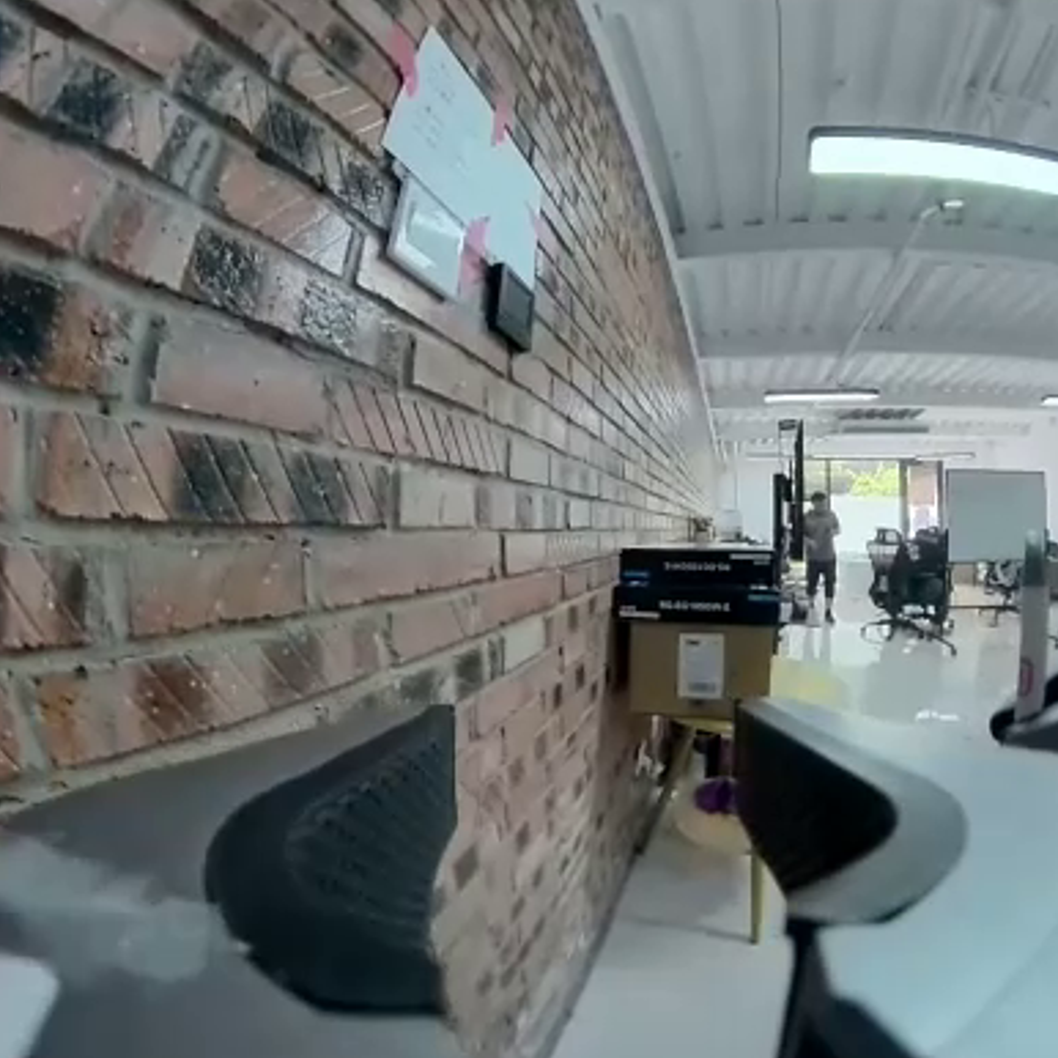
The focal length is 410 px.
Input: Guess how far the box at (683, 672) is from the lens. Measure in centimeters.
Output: About 86.7 centimeters.
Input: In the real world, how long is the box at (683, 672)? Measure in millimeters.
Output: About 315 millimeters.
